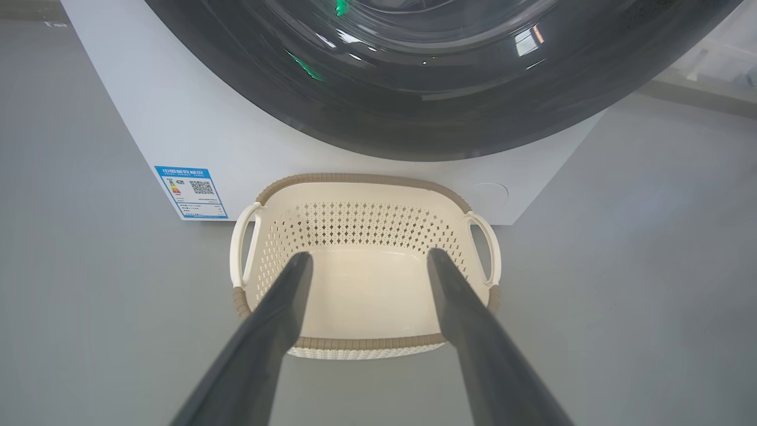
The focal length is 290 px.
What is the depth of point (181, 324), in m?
0.356
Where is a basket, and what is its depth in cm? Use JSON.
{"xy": [366, 220], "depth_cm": 44.0}
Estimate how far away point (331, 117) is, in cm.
27.8
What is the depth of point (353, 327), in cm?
38.9
